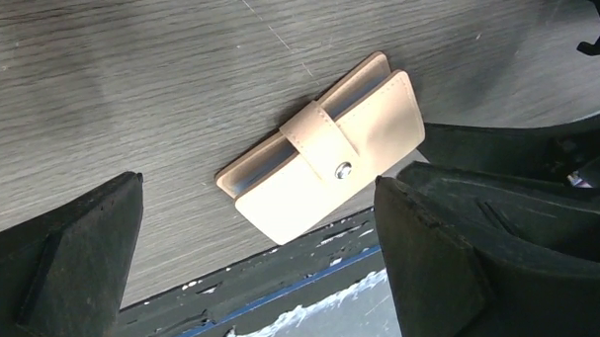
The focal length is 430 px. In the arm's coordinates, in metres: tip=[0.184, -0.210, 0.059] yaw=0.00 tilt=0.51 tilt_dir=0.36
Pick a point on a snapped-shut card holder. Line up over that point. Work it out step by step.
Snapped-shut card holder: at (355, 131)
Where the gripper would land: (207, 107)
Offset right in the image: about 0.069 m
Offset up in the image: about -0.027 m
Image right, in the arm's axes = (cos(yaw), sin(yaw)) = (cos(0.00), sin(0.00)) = (1.000, 0.000)
Image up, in the arm's axes = (-sin(yaw), cos(yaw)) = (0.000, 1.000)
Move = offset right * image right + offset up * image up = 0.069 * (1.000, 0.000) + (-0.027) * (0.000, 1.000) = (0.069, -0.027) m
New position = tip + move = (0.184, -0.210) + (0.069, -0.027) = (0.253, -0.237) m
Length of the move = sqrt(0.069^2 + (-0.027)^2) = 0.074 m
Lined up already (within 0.02 m)? 0.074 >= 0.02, so no
